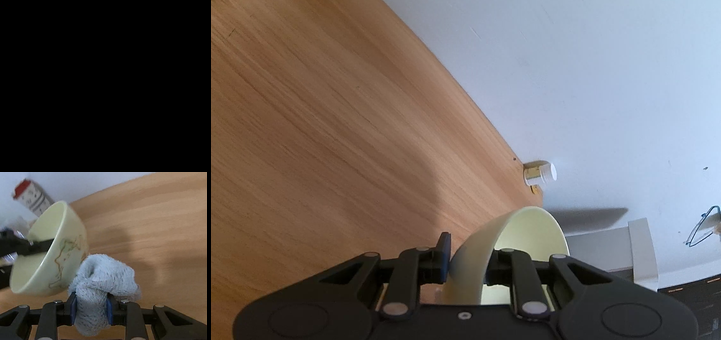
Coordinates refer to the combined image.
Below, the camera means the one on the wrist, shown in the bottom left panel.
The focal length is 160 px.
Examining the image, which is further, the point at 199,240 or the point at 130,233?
the point at 130,233

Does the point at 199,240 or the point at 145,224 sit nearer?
the point at 199,240

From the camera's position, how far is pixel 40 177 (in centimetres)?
45.0

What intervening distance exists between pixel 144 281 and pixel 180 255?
0.202 ft

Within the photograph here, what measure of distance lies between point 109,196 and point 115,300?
0.341m

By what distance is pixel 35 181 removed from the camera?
46.7 cm

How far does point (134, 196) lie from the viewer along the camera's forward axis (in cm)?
33.3

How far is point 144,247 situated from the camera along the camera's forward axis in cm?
23.7

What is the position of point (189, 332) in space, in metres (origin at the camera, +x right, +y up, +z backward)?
(0.039, -0.034, -0.058)

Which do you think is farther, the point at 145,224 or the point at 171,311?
the point at 145,224

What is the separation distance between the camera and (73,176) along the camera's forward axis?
16.65 inches

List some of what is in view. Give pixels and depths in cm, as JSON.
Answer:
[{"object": "blue-grey cloth", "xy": [104, 280], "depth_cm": 11.2}, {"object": "pale bowl", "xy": [59, 250], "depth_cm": 12.6}, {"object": "wooden table", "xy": [178, 222], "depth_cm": 22.9}]

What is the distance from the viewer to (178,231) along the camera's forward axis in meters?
0.220

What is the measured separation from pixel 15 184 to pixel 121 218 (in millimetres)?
462

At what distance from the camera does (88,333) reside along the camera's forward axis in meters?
0.118

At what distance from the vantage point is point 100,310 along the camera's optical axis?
0.114 metres

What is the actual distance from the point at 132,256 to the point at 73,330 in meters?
0.140

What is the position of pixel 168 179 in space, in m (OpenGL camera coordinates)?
(0.150, 0.172, -0.307)
